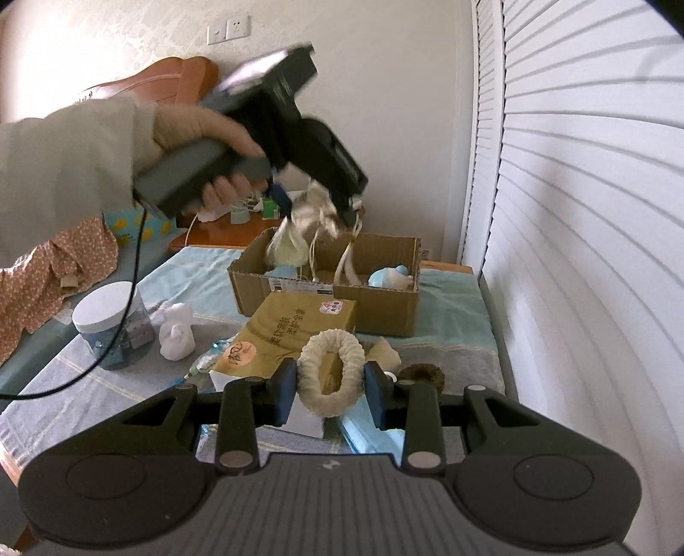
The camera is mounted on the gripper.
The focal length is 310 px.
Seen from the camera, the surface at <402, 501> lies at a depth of 2 inches.
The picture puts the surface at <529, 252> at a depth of 12 inches.
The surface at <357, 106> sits 34 inches from the camera.
